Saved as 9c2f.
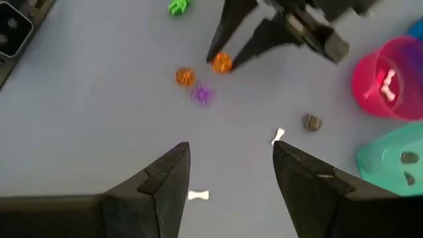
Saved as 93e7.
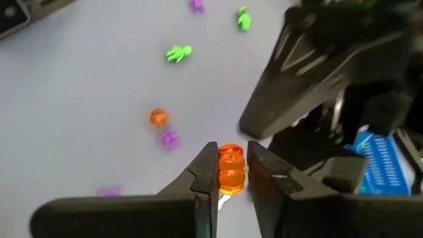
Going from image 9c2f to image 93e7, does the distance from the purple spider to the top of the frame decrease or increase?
increase

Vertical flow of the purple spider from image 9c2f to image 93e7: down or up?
down

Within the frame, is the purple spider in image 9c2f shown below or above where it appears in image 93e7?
above

